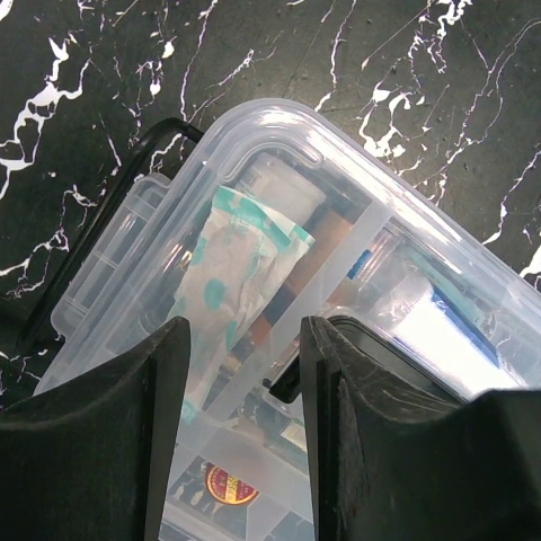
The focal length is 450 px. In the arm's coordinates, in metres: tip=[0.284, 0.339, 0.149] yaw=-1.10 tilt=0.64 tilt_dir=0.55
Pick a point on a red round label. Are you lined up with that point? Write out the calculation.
Red round label: pixel (225, 487)
Going straight down, the gripper lands at: (245, 319)
Error right in the picture ~ -0.009 m
Error up in the picture ~ -0.073 m
Picture right, in the arm's axes = (cos(yaw), sin(yaw)) = (cos(-1.10), sin(-1.10)) = (0.454, -0.891)
Picture up, in the arm's axes = (-sin(yaw), cos(yaw)) = (0.891, 0.454)
Move = error right * picture right + error up * picture up = -0.009 * (0.454, -0.891) + (-0.073) * (0.891, 0.454) = (-0.069, -0.025) m
Goal = tip + move = (0.284, 0.339) + (-0.069, -0.025) = (0.215, 0.314) m
Length of the move = sqrt((-0.069)**2 + (-0.025)**2) = 0.073 m
Lined up (within 0.02 m)? 0.073 >= 0.02, so no
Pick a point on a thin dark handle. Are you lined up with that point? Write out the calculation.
Thin dark handle: pixel (170, 126)
Going straight down, the gripper lands at: (245, 319)
Error right in the picture ~ -0.055 m
Error up in the picture ~ 0.073 m
Picture right, in the arm's axes = (cos(yaw), sin(yaw)) = (cos(-1.10), sin(-1.10)) = (0.454, -0.891)
Picture up, in the arm's axes = (-sin(yaw), cos(yaw)) = (0.891, 0.454)
Move = error right * picture right + error up * picture up = -0.055 * (0.454, -0.891) + 0.073 * (0.891, 0.454) = (0.040, 0.082) m
Goal = tip + move = (0.284, 0.339) + (0.040, 0.082) = (0.324, 0.421) m
Length of the move = sqrt(0.040**2 + 0.082**2) = 0.091 m
Lined up (within 0.02 m)? 0.091 >= 0.02, so no
